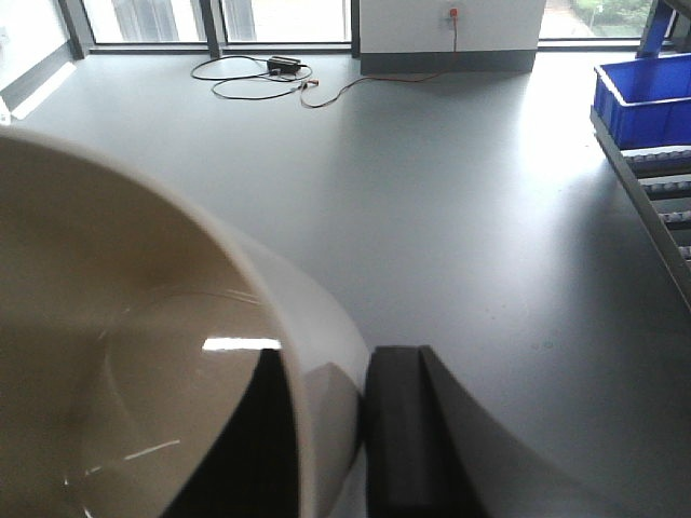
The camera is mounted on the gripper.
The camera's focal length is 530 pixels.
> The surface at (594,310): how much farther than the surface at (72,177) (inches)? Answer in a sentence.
With the surface at (72,177) set to zero depth, the surface at (594,310) sits at 51.9in.
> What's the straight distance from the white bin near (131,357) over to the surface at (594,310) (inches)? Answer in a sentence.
In the real scene, the white bin near (131,357) and the surface at (594,310) are separated by 58.4in, point to point.
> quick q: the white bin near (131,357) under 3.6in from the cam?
Nope
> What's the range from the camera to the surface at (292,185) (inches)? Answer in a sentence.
The camera sees the surface at (292,185) at a depth of 77.7in.
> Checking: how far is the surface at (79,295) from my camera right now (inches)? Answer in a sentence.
Relative to the camera, the surface at (79,295) sits at a depth of 6.4in.
